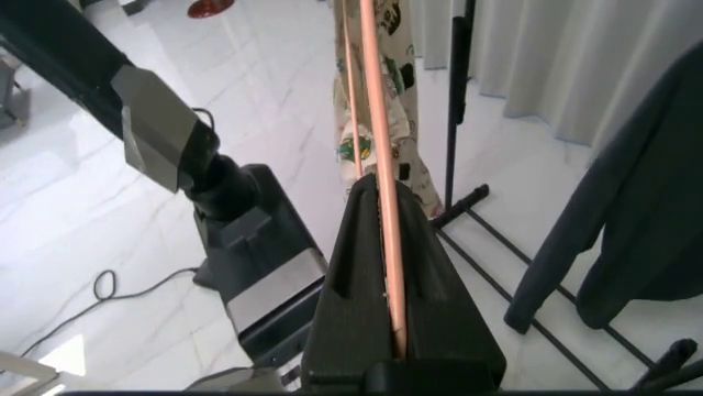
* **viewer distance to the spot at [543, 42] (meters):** 1.3
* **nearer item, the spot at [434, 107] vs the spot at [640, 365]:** spot at [640, 365]
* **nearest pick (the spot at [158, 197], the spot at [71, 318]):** spot at [71, 318]
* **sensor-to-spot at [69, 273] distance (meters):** 1.5
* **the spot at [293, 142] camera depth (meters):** 1.7
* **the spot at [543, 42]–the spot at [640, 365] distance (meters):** 1.1
